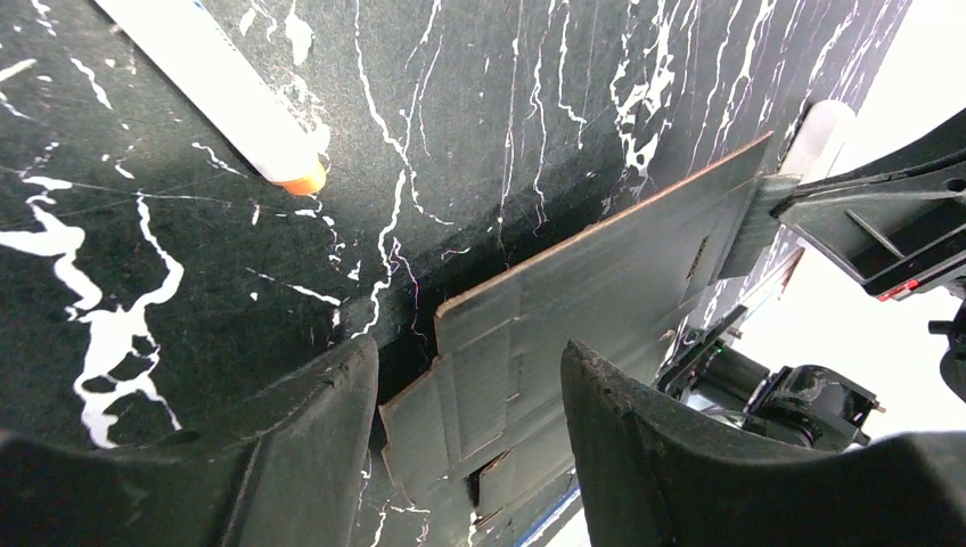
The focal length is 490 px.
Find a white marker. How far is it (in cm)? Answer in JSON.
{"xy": [196, 56], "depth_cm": 8.6}
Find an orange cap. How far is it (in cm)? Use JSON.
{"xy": [307, 185], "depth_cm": 11.1}
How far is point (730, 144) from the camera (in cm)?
31.7
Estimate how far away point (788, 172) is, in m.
0.423
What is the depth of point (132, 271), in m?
0.102
